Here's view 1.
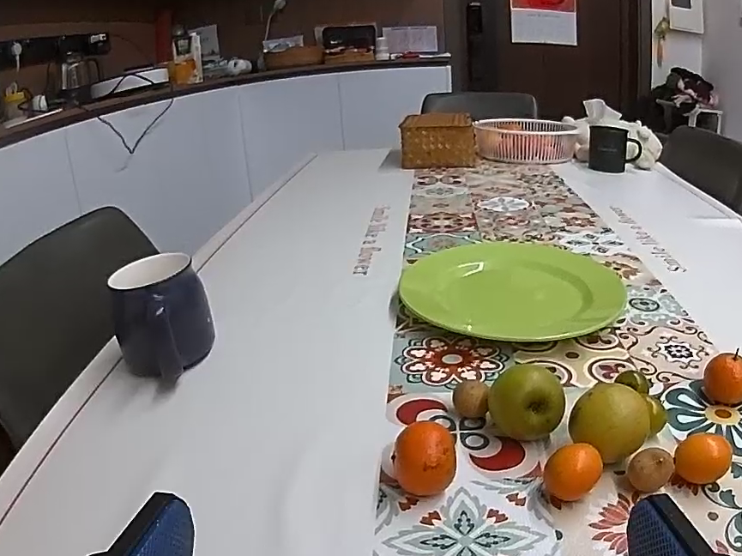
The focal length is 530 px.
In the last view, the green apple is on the right.
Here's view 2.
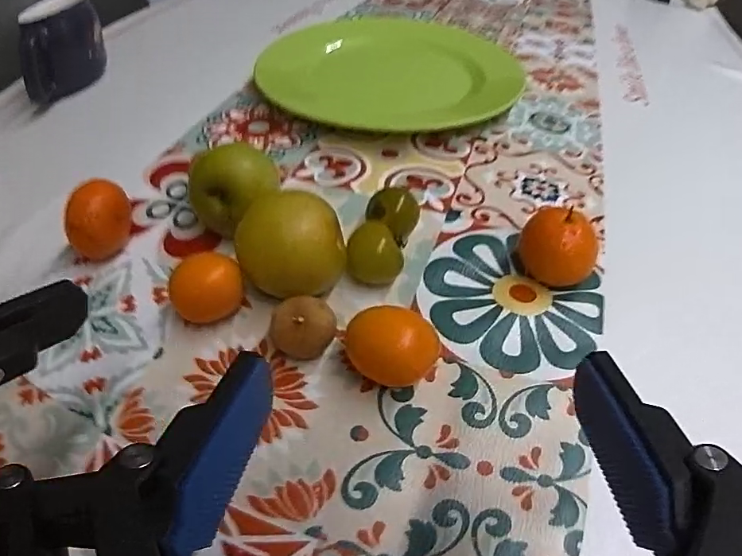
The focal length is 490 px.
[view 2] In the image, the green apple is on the left.
